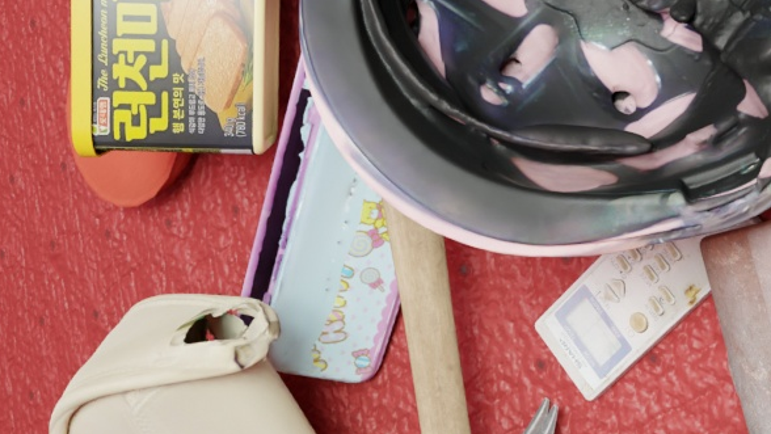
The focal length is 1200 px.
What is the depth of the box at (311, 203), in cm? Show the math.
Edge pixels: (300, 62), (365, 381)
Physical size ≈ 18.8 cm
Size in pixels = √((365 - 300)² + (381 - 62)²) = 326 px
Distance = focal length × physical size / size in pixels = 1200 × 18.8 / 326 = 69.2 cm
